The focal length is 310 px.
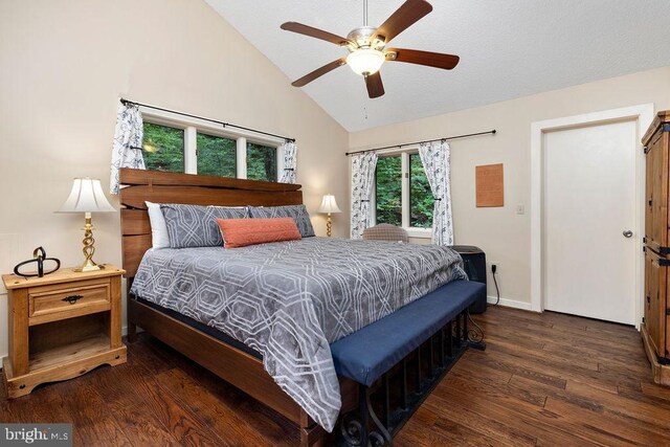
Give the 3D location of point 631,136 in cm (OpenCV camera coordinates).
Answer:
(281, -82, 297)

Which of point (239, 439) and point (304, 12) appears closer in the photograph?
point (239, 439)

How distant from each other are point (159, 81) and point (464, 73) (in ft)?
10.0

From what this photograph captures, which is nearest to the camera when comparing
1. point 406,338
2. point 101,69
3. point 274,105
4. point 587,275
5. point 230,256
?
point 406,338

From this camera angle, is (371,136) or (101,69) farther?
(371,136)

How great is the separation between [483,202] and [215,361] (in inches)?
131

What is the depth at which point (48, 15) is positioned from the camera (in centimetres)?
237

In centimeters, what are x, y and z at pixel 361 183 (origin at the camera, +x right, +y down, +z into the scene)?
(41, -61, 479)

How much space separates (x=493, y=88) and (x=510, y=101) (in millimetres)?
278

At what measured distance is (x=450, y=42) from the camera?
2990 mm

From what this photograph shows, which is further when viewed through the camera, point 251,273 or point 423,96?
point 423,96

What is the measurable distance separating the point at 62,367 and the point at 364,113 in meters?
4.09

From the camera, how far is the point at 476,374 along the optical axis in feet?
6.97

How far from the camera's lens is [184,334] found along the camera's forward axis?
2084 millimetres

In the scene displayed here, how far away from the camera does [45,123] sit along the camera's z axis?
7.73 ft

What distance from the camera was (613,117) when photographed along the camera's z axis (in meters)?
2.96

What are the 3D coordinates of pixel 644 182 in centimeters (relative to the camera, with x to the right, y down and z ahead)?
(279, -37, 284)

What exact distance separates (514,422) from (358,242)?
68.7 inches

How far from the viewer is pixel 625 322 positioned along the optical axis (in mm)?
3039

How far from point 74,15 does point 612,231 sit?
513 centimetres

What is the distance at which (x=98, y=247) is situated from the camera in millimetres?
2615

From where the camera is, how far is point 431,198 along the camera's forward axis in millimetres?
4336

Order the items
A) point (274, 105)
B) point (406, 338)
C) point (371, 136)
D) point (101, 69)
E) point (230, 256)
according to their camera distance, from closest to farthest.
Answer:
1. point (406, 338)
2. point (230, 256)
3. point (101, 69)
4. point (274, 105)
5. point (371, 136)
